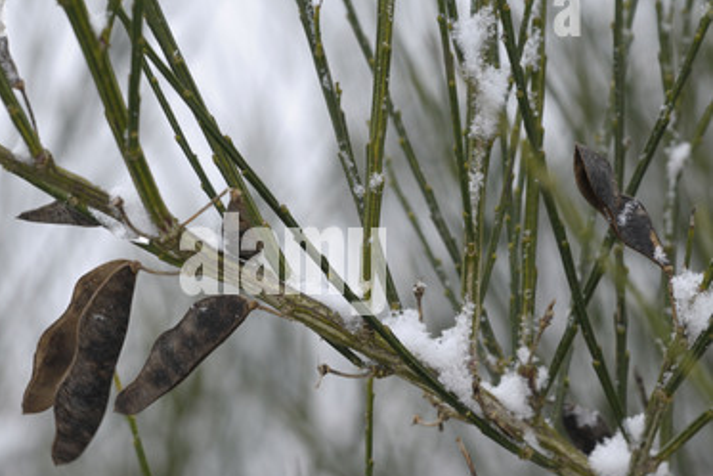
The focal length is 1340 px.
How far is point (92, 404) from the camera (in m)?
0.249
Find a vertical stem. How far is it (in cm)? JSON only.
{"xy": [367, 473], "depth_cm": 27.7}
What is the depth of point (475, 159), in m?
0.272
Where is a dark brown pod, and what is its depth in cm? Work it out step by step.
Position in the image: (92, 364)
Opposite edges: (62, 463), (125, 262)
Size in the image = √((125 - 62)² + (463 - 262)²) = 211 px
Physical size ≈ 3.8 cm
Distance from the camera = focal length · physical size / size in the image = 1340 · 3.8 / 211 = 24.1 cm
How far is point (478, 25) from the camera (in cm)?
27.4
